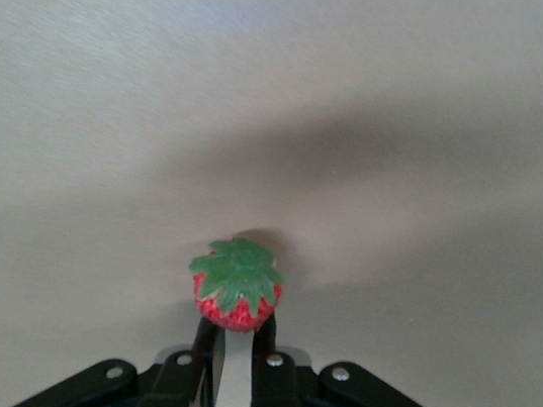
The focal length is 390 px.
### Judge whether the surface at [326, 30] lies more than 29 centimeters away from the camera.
nope

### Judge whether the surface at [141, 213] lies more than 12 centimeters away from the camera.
yep

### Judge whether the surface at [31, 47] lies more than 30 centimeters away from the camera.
nope

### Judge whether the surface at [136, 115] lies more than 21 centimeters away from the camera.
nope

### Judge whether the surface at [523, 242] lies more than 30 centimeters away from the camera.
nope

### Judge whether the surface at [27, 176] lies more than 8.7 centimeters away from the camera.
yep

